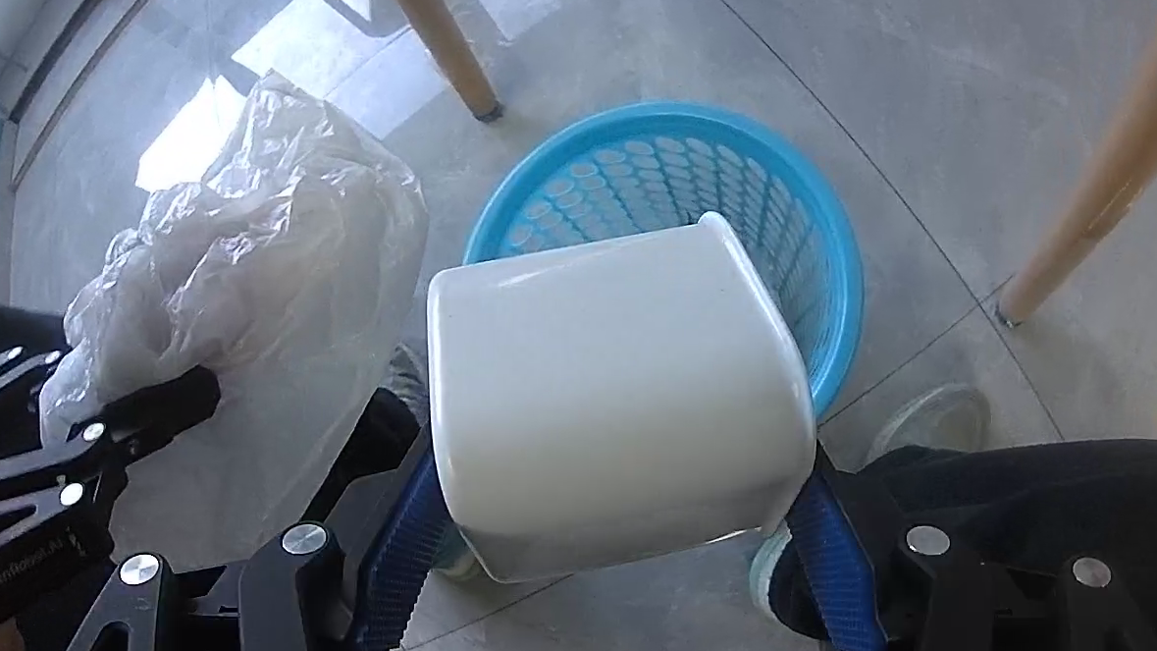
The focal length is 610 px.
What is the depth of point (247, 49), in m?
0.94
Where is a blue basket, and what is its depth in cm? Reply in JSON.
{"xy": [657, 165], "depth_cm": 46.6}
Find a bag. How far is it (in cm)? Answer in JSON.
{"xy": [275, 271], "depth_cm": 15.1}
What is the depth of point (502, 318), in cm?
10.1
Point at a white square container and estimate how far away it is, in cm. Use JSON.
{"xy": [618, 391], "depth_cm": 9.0}
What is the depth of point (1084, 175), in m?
0.30
